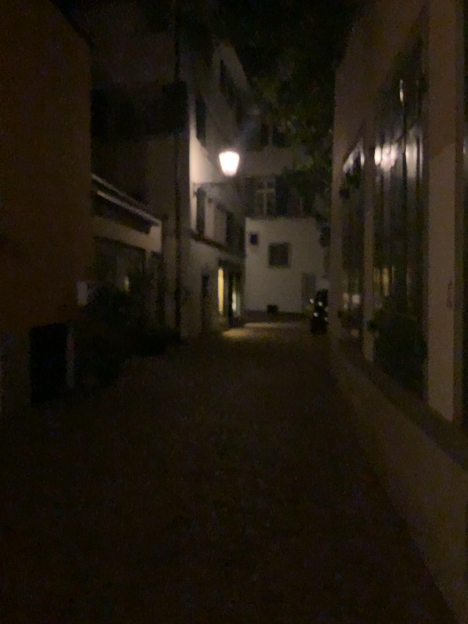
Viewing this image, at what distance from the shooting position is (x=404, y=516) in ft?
10.8

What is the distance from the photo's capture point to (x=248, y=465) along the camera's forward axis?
4469 millimetres

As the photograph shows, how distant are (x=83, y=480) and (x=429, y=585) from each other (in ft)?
8.52

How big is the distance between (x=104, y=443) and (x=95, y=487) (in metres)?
1.02

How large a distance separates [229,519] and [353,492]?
0.98 metres

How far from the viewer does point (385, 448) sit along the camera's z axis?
4031 mm

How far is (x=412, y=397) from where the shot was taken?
316 cm

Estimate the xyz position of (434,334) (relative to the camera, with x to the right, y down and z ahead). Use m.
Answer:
(1.08, 0.15, 2.83)

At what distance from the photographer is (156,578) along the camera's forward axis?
279 cm

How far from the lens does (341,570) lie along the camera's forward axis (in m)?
2.82

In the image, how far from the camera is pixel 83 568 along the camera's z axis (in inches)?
114

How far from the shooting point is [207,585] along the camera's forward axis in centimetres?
271

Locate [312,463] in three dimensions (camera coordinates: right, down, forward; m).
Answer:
(0.67, 1.35, 4.51)

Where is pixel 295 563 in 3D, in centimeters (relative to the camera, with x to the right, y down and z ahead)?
(34, 142, 290)

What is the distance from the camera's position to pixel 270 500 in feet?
12.4
